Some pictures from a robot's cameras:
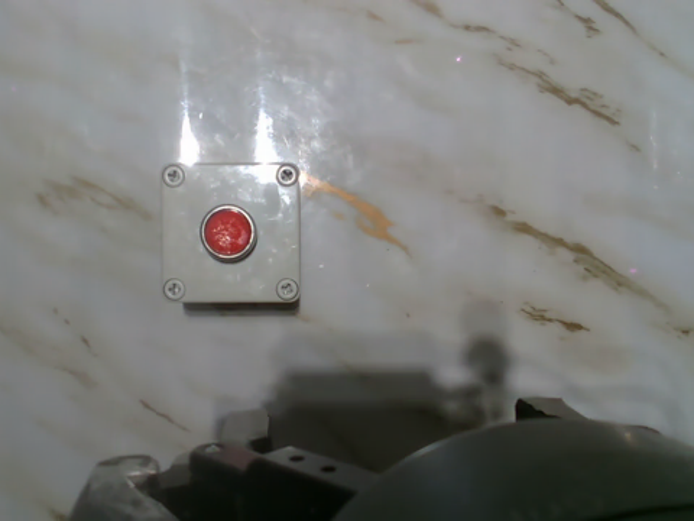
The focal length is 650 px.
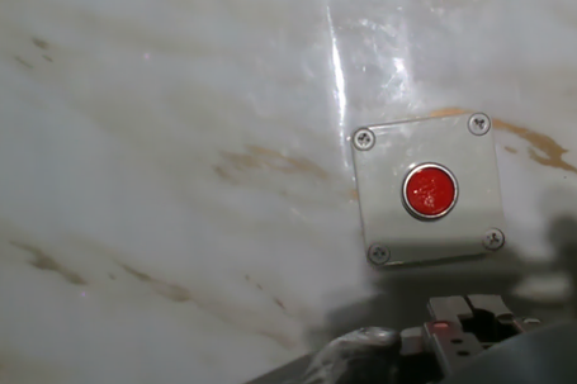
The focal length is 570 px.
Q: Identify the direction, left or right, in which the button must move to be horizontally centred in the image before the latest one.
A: Right.
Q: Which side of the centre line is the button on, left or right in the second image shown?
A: Right.
